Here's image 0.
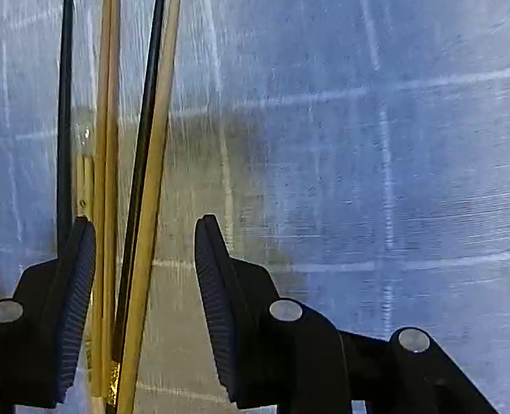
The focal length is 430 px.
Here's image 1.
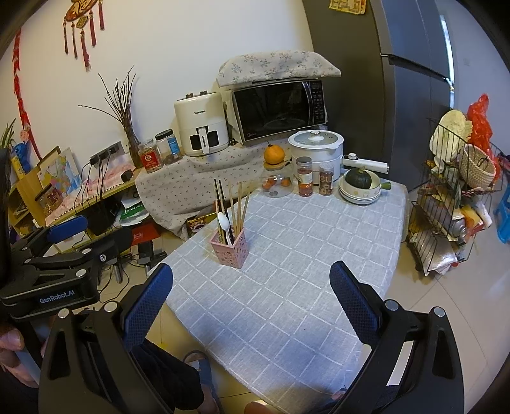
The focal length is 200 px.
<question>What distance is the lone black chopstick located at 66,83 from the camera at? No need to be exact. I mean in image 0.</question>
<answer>I'd say 208 mm.</answer>
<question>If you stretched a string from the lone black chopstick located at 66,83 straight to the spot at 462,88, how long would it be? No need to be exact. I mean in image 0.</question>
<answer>196 mm</answer>
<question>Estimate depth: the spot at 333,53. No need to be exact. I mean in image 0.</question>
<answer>Roughly 168 mm.</answer>
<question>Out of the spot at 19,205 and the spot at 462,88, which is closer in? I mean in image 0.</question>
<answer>The spot at 462,88 is the nearer one.</answer>
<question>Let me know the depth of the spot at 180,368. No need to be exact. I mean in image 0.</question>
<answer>About 212 mm from the camera.</answer>
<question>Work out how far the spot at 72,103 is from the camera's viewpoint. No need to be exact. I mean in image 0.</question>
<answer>Close to 210 mm.</answer>
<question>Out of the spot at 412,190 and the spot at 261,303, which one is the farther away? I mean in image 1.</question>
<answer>It's the spot at 412,190.</answer>
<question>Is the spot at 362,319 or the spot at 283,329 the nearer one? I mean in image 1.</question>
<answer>The spot at 362,319 sits closer.</answer>
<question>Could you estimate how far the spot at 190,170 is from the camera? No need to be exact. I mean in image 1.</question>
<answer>The depth is 903 mm.</answer>
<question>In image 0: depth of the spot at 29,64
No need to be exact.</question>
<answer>About 217 mm.</answer>
